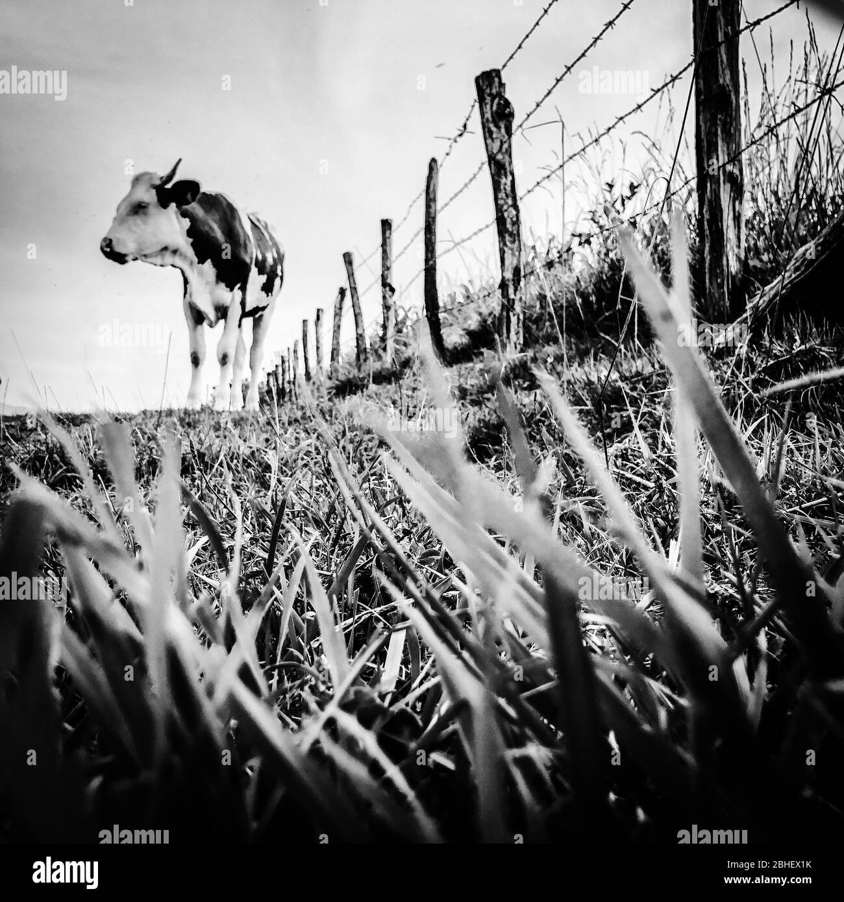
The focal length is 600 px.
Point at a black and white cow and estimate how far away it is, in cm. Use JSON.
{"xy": [208, 270], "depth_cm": 354.5}
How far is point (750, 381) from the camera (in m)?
1.076
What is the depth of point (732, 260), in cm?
125.7
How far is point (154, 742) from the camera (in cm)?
67.6
